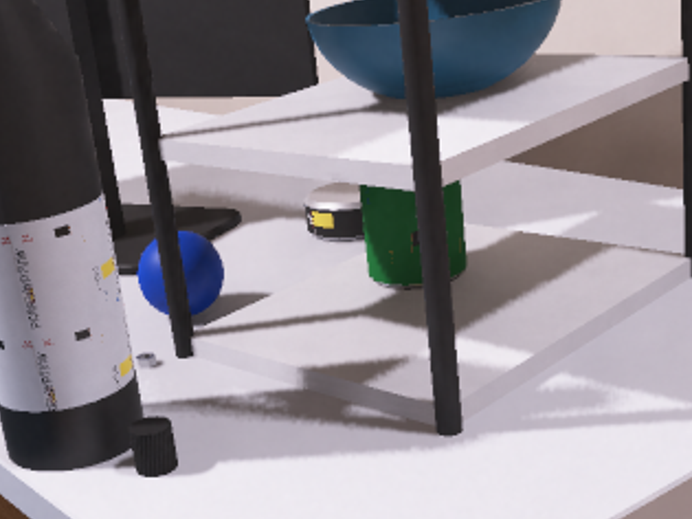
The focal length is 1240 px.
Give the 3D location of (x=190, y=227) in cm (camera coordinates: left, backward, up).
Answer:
(14.6, -115.6, 3.0)

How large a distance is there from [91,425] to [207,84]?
1.375 ft

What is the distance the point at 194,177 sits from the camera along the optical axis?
1382 millimetres

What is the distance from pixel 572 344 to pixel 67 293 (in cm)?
32.8

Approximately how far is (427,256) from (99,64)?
20.84 inches

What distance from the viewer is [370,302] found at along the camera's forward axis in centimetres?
90.1

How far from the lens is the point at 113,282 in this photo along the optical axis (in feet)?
2.381

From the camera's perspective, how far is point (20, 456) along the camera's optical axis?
73.3 cm

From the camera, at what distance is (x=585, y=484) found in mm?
652

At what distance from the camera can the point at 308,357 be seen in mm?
816

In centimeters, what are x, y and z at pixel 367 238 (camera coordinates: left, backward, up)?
(-1.6, -92.4, 1.5)

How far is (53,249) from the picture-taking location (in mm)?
687

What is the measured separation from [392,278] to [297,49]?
8.50 inches

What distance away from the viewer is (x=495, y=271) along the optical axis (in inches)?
36.79

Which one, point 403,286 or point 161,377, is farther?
point 403,286
